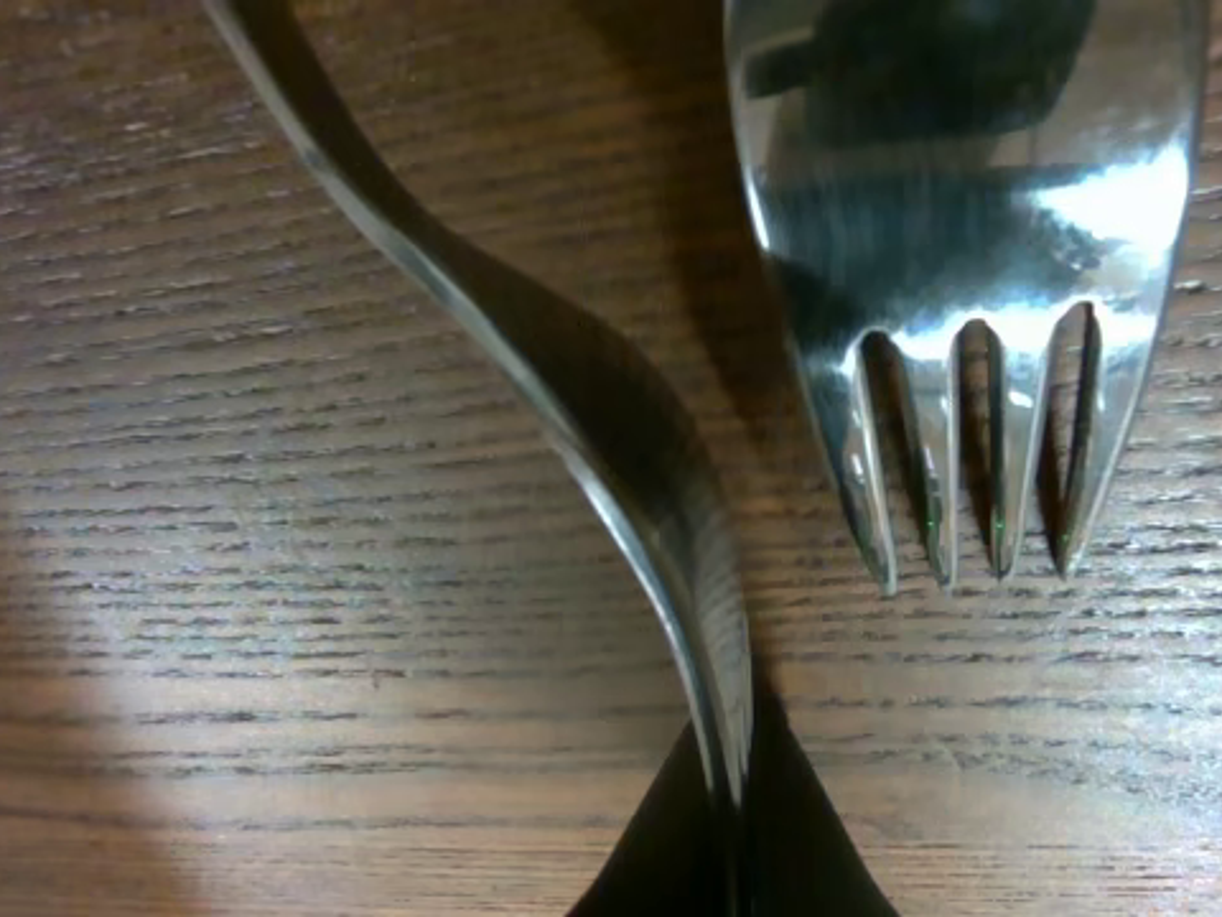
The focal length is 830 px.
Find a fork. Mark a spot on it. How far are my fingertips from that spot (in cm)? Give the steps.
Where the fingertips would meet: pixel (731, 759), depth ≈ 9.5 cm
Fork: pixel (971, 128), depth ≈ 5.1 cm
Ahead = object depth - fingertip depth = 5.1 - 9.5 = -4.4 cm
Right of the fingertips ≈ 1.5 cm
Down from the fingertips ≈ -5.5 cm
Distance = √(ahead² + right² + down²) = √((-4.4)² + 1.5² + (-5.5)²) = 7.2 cm
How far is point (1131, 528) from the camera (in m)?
0.076
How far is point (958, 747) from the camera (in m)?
0.091
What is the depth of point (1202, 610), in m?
0.079
